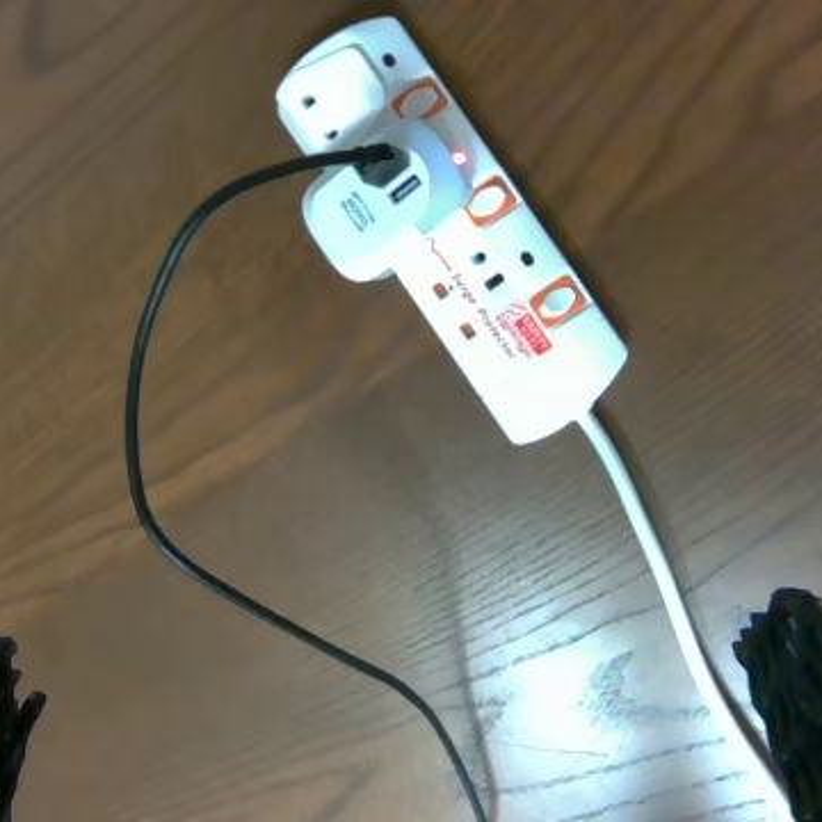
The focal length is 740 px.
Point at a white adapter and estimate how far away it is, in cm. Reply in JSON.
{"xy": [421, 218], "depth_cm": 30.5}
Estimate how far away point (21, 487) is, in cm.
46.7
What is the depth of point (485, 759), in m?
0.40
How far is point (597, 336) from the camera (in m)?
0.33
